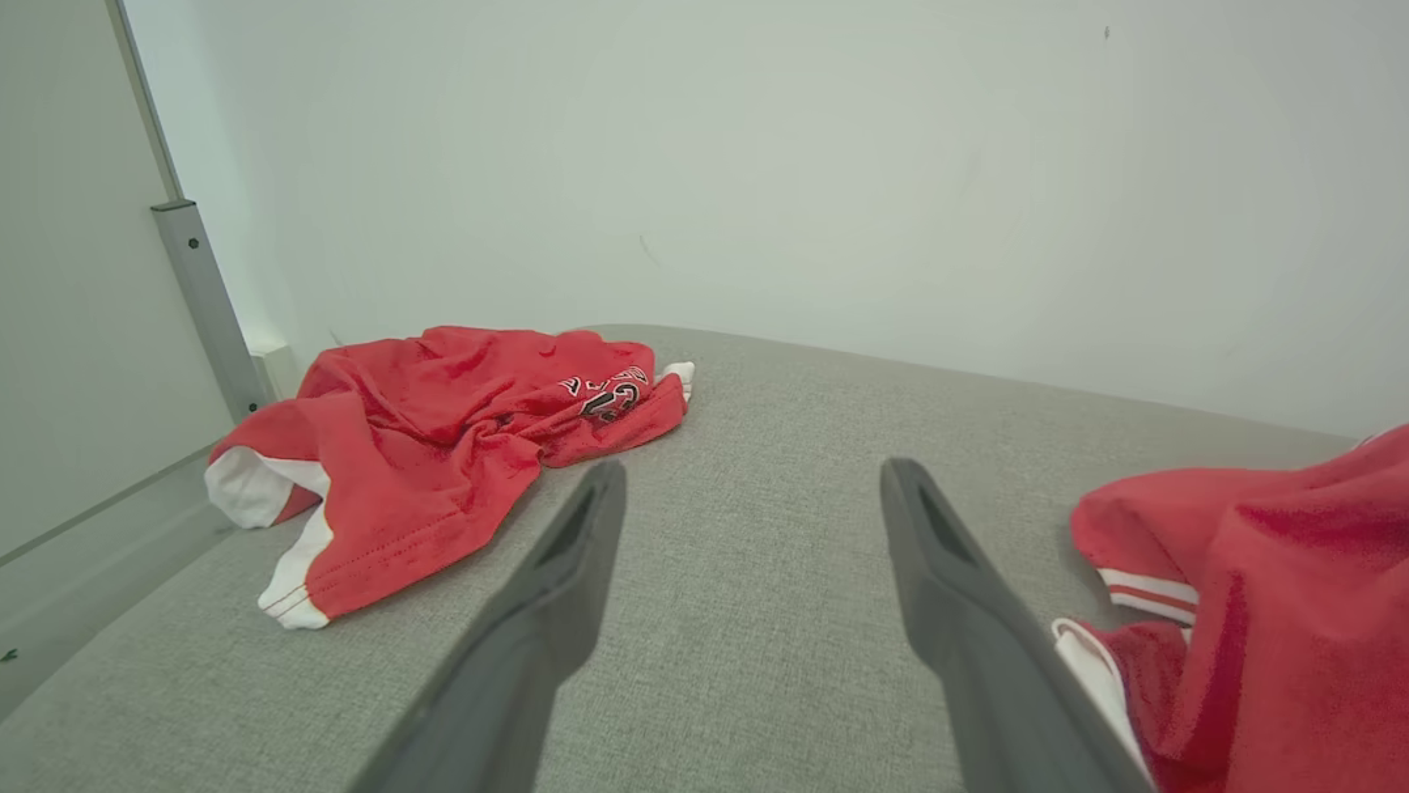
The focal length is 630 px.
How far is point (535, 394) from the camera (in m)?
0.34
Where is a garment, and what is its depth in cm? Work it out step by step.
Location: (410, 442)
Opposite edges: (250, 528), (616, 341)
Size in pixels = √((616 - 250)² + (528 - 341)²) = 411 px
Actual size ≈ 22.6 cm
Distance = focal length · actual size / size in pixels = 630 · 22.6 / 411 = 34.6 cm
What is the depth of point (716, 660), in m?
0.23
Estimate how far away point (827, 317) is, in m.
0.66
